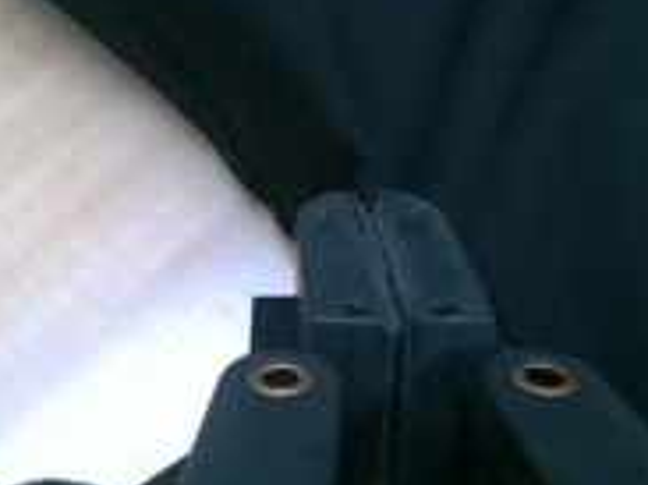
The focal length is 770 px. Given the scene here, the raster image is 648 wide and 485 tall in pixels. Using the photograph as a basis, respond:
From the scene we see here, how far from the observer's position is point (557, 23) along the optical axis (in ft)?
0.446

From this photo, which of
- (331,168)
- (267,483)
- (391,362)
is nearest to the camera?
(267,483)

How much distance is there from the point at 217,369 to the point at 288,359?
5.5cm

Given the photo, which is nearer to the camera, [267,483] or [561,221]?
[267,483]

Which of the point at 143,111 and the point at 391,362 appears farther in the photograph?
the point at 143,111

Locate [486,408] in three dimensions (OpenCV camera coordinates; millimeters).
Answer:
(15, 15, 71)

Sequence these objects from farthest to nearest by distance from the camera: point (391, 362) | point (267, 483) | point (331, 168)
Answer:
point (331, 168) > point (391, 362) > point (267, 483)

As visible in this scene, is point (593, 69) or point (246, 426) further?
point (593, 69)

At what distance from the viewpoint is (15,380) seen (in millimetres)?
124

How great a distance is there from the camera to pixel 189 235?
0.443ft

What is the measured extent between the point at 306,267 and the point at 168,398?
0.050 metres

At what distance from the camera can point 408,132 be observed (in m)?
0.120

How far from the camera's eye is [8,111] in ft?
0.459

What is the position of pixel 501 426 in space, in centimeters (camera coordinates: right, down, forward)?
(1.5, 1.6, 6.9)

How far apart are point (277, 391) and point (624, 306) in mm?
64

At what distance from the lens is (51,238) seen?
132mm

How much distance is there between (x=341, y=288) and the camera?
0.277 ft

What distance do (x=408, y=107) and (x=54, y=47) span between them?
0.071 m

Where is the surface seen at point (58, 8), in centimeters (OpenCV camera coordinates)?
(-4.8, -4.2, 13.5)

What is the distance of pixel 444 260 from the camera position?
0.088 meters

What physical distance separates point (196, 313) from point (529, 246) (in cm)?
5.5

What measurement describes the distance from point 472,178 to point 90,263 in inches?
2.59

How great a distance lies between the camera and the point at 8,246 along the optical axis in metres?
0.131
